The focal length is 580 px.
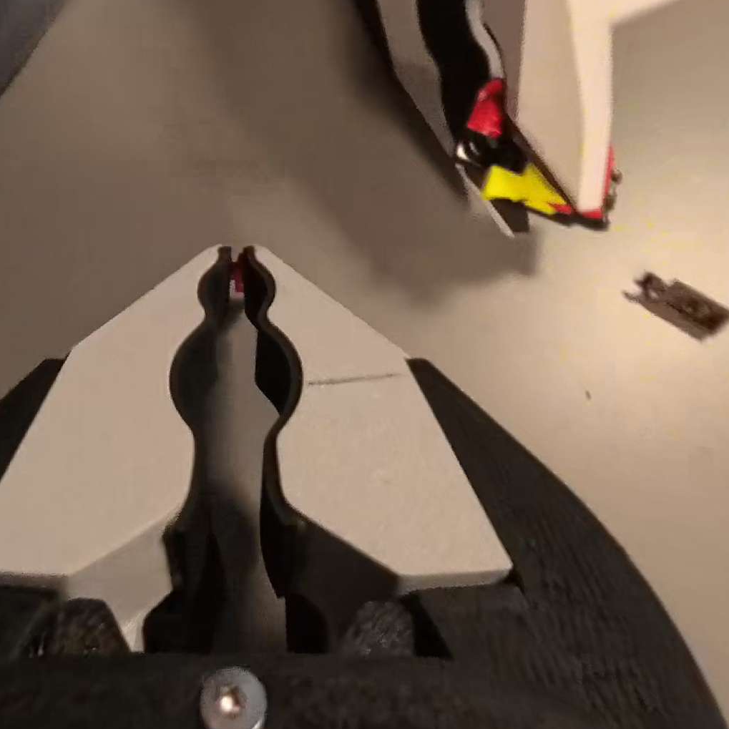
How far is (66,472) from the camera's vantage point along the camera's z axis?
0.235 ft

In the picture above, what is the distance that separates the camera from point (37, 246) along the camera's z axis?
0.154 metres

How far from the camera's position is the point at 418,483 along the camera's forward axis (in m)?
0.080

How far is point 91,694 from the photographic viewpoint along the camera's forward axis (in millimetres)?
50

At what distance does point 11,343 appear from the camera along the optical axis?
0.147 metres

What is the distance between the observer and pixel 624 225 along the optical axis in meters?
0.185

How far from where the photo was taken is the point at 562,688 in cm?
6.3

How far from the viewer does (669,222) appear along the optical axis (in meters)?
0.188

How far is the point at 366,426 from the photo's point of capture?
0.284ft
